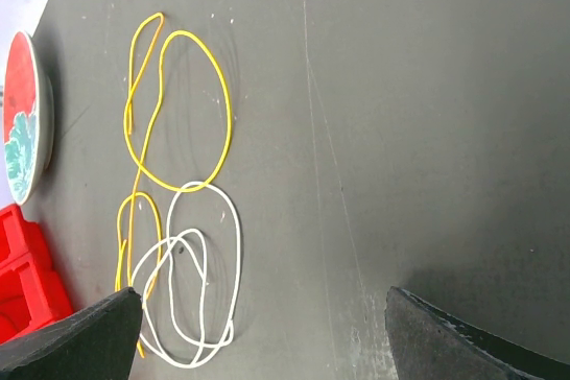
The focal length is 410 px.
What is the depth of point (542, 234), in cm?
11.5
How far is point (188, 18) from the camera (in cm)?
25.4
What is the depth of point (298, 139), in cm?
18.7
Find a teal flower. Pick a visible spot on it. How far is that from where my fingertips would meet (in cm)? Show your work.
Where the fingertips would meet: pixel (263, 296), depth ≈ 14.9 cm
Teal flower: pixel (19, 148), depth ≈ 58.6 cm
Forward = object depth − fingertip depth = 58.6 − 14.9 = 43.7 cm
Right of the fingertips ≈ -36.4 cm
Down from the fingertips ≈ -15.3 cm
Straight-line distance = √(forward² + right² + down²) = √(43.7² + (-36.4)² + (-15.3)²) = 58.9 cm
